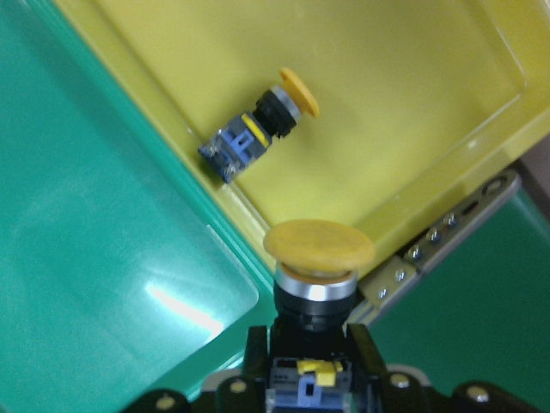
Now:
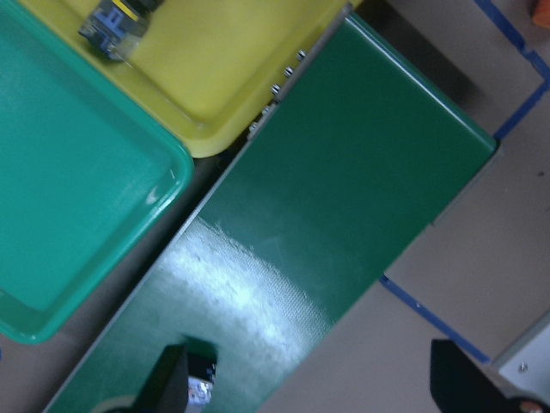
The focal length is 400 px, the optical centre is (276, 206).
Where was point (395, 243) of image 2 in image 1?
out of view
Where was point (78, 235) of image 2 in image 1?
[127, 363]
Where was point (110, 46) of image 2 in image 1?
[230, 170]
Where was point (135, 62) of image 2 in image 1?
[241, 181]
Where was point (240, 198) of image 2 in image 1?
hidden
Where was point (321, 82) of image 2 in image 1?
[474, 254]
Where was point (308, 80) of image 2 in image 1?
[460, 250]
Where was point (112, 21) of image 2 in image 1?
[239, 143]
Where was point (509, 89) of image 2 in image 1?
out of view
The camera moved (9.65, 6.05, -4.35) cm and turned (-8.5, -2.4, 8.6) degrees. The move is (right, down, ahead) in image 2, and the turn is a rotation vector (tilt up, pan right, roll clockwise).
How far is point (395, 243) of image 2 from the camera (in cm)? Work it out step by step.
Match in image 1: out of view, so can't triangulate
Depth: about 31.4 cm
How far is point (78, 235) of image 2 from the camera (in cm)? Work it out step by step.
Match in image 1: (127, 363)
Lens distortion: small
Corrected for the turn = (127, 363) rotated by (8.5, 2.4, -8.6) degrees = (172, 314)
Parallax in x = 172 - 78 = 94 px
Pixels from centre = 172 - 276 = -104 px
Depth = (focal length * move right - pixels from centre * move ahead) / parallax = (400 * 9.65 - (-104) * (-4.35)) / 94 = (3860 - 452.4) / 94 = 3407.6 / 94 = 36.3 cm
